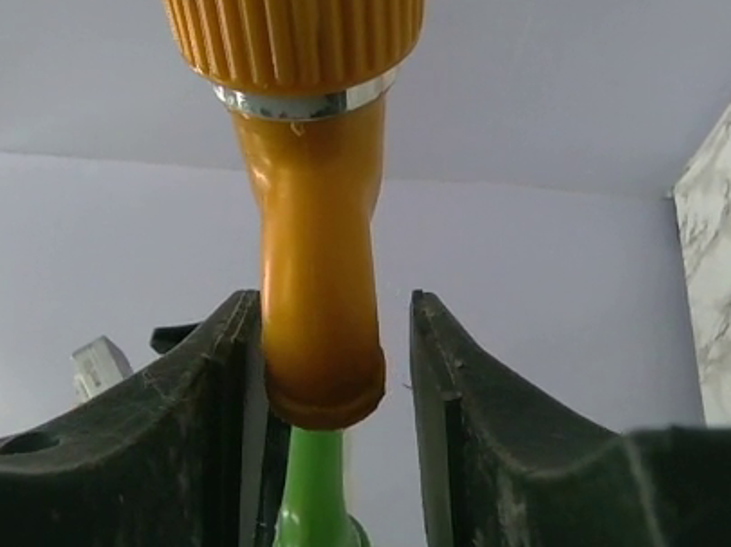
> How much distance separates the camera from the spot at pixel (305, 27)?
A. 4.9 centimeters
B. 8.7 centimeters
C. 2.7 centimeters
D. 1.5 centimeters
B
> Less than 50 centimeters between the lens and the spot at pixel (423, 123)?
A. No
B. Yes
A
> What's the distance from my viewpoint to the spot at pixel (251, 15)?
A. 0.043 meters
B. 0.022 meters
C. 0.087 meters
C
